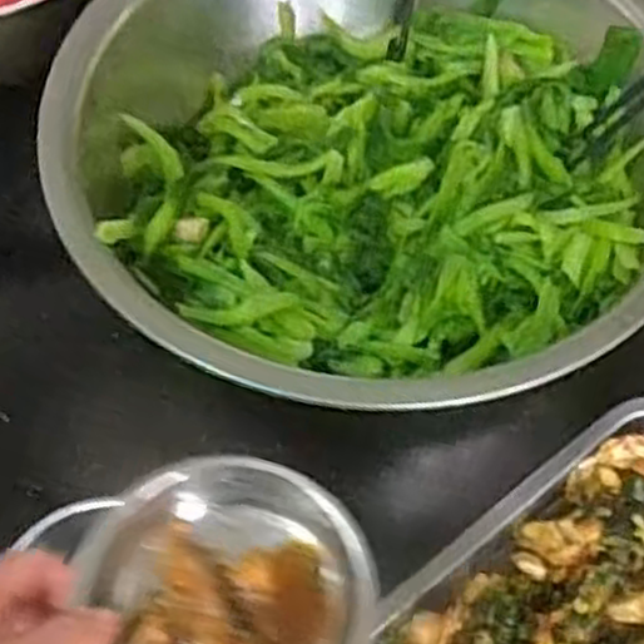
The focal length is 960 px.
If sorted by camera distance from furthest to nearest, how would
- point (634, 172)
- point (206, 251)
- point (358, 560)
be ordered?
point (634, 172)
point (206, 251)
point (358, 560)

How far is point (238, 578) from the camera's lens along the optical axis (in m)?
0.467

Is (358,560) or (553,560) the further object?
(553,560)

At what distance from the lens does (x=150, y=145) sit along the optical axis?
0.703 metres

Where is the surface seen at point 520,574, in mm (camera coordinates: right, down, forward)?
(120, 153, 562)

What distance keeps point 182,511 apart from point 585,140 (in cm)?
41.4

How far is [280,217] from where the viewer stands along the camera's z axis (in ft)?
2.244

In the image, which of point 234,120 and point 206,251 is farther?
point 234,120

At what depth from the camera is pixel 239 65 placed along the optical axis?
0.804m

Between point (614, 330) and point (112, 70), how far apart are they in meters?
0.386

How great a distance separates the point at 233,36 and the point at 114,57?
13.7 centimetres

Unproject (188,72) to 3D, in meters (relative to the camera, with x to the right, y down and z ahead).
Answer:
(-0.101, -0.190, 0.776)

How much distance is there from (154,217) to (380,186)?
16.3cm

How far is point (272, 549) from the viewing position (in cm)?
47.7

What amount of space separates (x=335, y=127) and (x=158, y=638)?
1.313 ft

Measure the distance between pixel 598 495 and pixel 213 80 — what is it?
0.436m

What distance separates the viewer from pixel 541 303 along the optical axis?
0.614 metres

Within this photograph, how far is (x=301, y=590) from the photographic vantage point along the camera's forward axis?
46.9cm

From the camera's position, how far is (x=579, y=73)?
0.755 metres

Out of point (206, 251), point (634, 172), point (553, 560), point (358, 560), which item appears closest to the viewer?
point (358, 560)

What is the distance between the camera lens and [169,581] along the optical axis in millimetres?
459

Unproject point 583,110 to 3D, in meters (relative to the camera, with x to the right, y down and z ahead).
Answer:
(0.195, -0.155, 0.718)

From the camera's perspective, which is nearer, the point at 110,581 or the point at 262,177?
the point at 110,581
